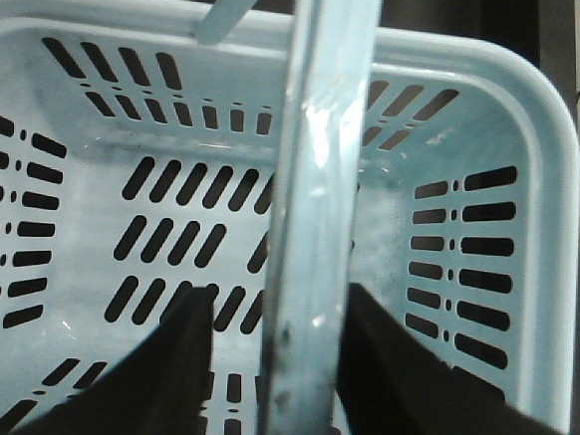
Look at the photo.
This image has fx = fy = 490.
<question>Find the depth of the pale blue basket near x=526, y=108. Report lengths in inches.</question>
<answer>8.4 inches</answer>
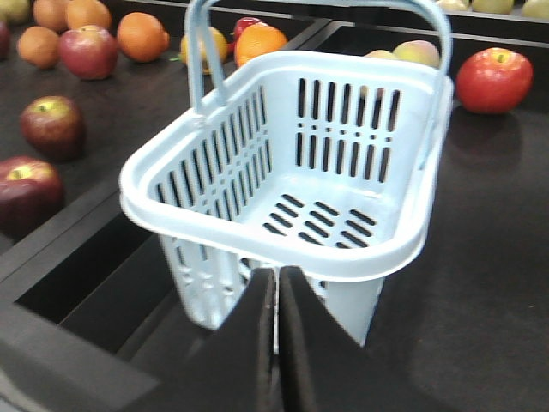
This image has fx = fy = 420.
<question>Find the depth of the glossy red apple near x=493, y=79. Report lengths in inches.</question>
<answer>23.2 inches</answer>
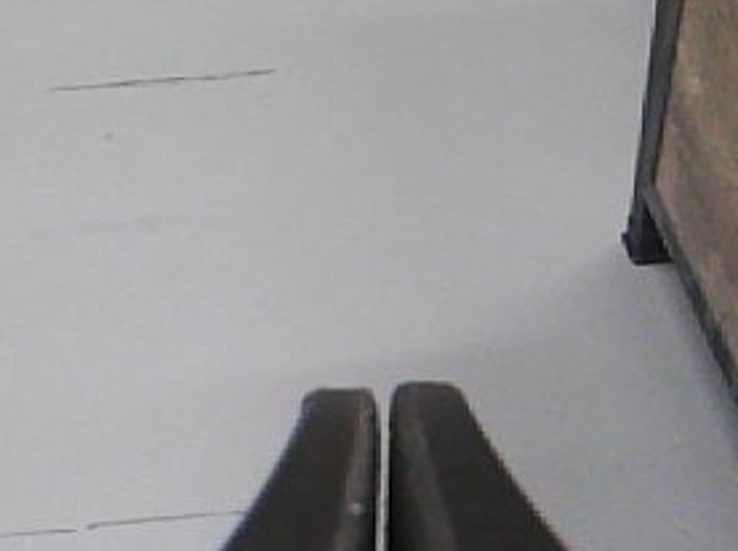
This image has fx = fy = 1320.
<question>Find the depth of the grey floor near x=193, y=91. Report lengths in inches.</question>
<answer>67.8 inches</answer>
